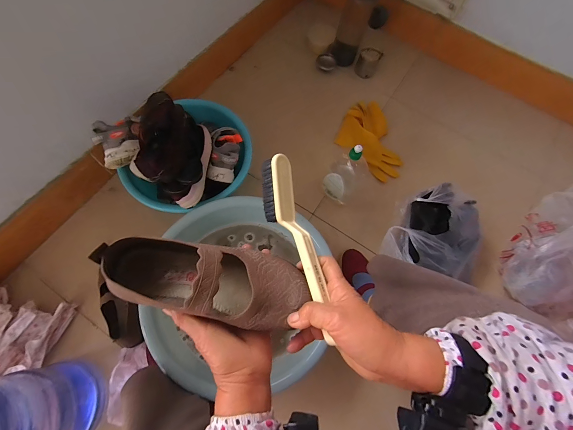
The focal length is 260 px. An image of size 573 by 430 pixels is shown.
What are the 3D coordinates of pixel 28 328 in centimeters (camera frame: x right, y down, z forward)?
(-64.0, 28.2, 62.4)

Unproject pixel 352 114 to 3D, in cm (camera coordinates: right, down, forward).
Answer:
(25.3, -39.0, 104.0)

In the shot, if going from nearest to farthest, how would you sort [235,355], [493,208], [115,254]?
1. [235,355]
2. [115,254]
3. [493,208]

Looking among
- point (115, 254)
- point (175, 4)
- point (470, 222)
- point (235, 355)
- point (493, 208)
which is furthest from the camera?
point (493, 208)

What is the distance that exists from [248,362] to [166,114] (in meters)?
0.550

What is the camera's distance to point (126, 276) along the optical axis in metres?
0.305

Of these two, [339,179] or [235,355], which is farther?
[339,179]

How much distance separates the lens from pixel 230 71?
1105mm

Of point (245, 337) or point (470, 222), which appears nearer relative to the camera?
point (245, 337)

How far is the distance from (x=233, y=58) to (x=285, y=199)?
40.07 inches

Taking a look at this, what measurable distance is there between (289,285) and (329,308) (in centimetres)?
5.5

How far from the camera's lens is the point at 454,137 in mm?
1183

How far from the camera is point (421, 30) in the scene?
136.5 centimetres

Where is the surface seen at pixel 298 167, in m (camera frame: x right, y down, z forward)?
(0.050, -0.198, 1.112)

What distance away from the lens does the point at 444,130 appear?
1198mm

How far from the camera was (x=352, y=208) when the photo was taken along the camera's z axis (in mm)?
895

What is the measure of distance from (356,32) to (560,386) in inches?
47.21

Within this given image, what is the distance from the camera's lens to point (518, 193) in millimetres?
1055

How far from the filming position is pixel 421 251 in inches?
27.52

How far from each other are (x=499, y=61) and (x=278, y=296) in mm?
1533

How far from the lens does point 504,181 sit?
109.7 centimetres

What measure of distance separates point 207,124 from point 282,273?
649 millimetres
